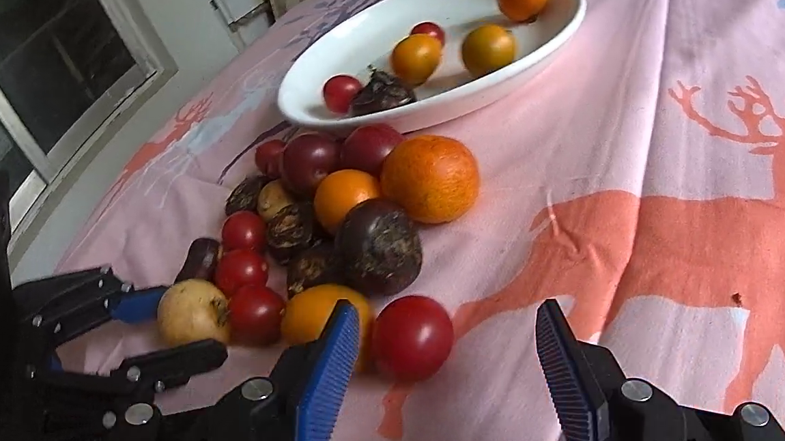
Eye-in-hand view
1. Is the glossy red tomato at 414,330 too wide for the fingers, given they open to 6.6 cm? Answer yes or no.
No
2. the spot where the glossy red tomato at 414,330 is: what camera-relative move (left/right, up/down, forward/back) gets the dark brown fruit at 379,248 there? Measure in centimetres. Positive means right and up and forward.
+1.6, -2.6, -2.6
3. Given the glossy red tomato at 414,330, is the white plate at 459,4 down or up from it in the picture?
up
4. Against the white plate at 459,4, is the glossy red tomato at 414,330 nearer to or farther from the camera? Reply closer or farther.
closer
